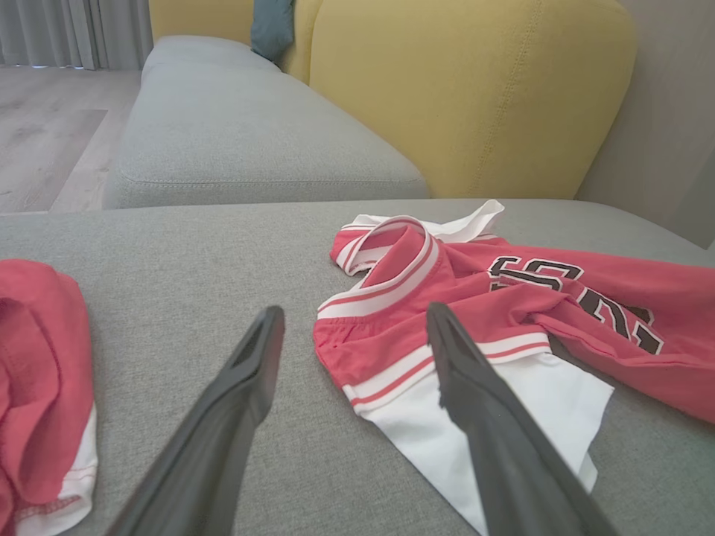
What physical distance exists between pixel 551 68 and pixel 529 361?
0.554 meters

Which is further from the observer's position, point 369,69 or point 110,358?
point 369,69

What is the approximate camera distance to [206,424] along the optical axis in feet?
0.215

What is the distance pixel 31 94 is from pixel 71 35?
3.534 ft

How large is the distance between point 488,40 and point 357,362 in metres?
0.625

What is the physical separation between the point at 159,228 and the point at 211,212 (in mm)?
62

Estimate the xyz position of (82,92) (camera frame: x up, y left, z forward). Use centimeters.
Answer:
(106.3, 166.0, 215.1)

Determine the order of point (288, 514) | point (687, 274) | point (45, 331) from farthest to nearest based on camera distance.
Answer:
point (687, 274), point (45, 331), point (288, 514)

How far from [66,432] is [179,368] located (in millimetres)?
60

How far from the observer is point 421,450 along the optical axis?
18.3 centimetres

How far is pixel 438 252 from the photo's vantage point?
279 millimetres

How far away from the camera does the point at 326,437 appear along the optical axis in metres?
0.186

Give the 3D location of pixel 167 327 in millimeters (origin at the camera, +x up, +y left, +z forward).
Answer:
(-38, 122, 228)

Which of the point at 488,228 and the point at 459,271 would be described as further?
the point at 488,228

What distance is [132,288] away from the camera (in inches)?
9.99

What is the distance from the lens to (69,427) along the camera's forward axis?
0.519 ft

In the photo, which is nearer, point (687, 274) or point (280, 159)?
point (687, 274)

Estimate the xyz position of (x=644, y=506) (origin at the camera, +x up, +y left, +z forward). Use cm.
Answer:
(-13.1, -15.8, 18.7)

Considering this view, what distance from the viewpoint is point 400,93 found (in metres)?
0.857

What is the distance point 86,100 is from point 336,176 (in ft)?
7.257

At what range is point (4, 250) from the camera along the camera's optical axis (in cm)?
28.3

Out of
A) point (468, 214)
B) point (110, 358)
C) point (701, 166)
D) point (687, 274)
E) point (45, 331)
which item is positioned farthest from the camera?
point (701, 166)

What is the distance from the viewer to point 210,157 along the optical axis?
0.573 meters
